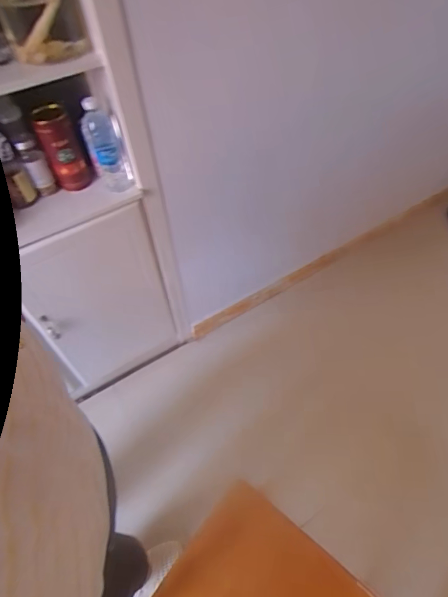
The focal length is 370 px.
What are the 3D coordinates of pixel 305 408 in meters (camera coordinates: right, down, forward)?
(0.309, 0.414, 1.386)

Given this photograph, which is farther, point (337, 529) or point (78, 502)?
point (337, 529)

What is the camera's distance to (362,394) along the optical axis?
4.417 feet

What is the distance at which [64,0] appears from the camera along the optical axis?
670 millimetres

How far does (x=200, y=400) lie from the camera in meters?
1.48

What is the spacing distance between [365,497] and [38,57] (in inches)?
55.88

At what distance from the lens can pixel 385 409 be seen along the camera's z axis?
1306 millimetres

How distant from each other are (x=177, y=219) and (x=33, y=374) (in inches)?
42.05

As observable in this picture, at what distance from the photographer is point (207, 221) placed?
1.35 metres

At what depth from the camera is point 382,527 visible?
1.08 m

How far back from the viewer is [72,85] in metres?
0.81

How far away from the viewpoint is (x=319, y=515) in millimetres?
1144

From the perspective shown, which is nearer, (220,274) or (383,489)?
(383,489)

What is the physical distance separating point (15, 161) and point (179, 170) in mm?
490

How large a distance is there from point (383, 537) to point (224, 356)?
0.82 meters

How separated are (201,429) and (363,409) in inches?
23.72

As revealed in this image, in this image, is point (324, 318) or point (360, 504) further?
point (324, 318)

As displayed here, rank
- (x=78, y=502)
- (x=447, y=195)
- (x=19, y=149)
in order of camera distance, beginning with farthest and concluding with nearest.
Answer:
(x=447, y=195) → (x=19, y=149) → (x=78, y=502)

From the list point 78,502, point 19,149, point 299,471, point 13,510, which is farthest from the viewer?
point 299,471

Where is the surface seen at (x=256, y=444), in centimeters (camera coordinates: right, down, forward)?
(11.7, 53.5, 134.4)

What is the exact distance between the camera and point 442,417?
124.9 centimetres

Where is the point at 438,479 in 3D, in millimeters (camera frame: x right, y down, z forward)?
(667, 561, 1142)

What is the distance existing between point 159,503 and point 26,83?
1.21m
